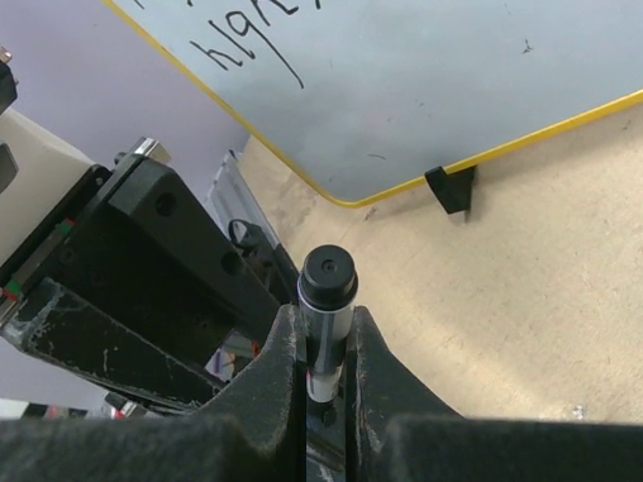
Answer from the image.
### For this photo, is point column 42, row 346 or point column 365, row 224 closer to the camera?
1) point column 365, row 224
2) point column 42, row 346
2)

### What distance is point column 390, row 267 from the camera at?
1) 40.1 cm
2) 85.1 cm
1)

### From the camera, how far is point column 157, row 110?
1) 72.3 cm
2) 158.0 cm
1)

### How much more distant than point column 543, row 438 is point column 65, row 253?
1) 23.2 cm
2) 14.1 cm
2)

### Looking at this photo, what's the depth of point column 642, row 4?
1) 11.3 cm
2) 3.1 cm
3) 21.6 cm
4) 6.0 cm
3)

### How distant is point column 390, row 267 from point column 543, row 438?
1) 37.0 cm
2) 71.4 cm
1)

